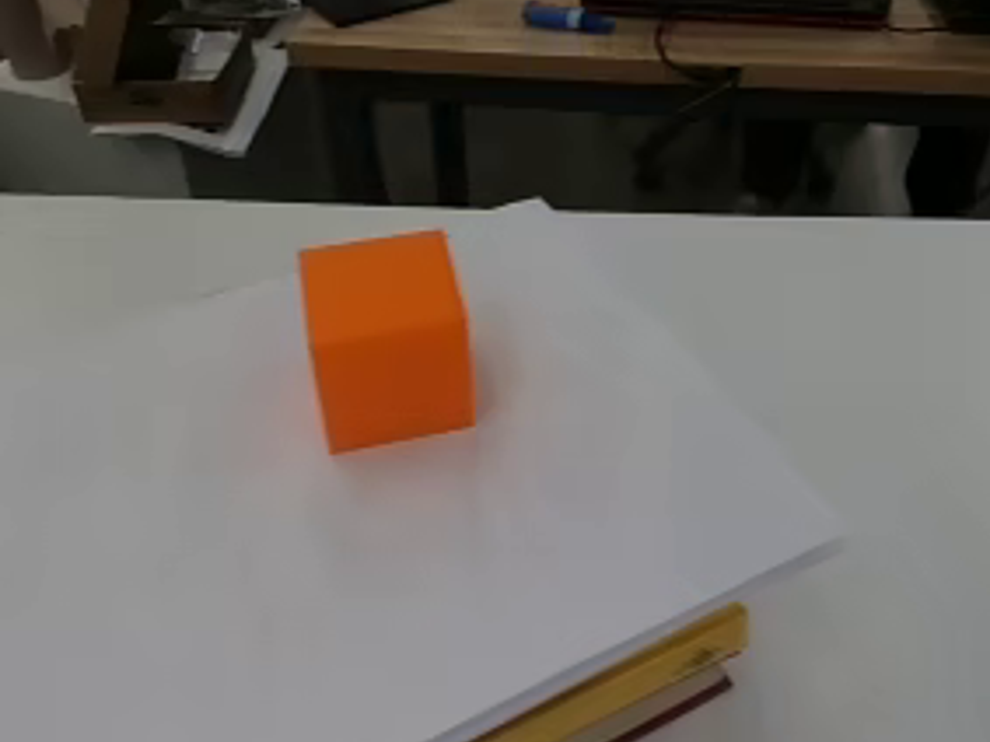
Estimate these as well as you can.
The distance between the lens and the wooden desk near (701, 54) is 121.5 centimetres.
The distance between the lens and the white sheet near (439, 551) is 32.7 centimetres.
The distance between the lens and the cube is 33.4 centimetres.
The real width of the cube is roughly 5.0 centimetres.
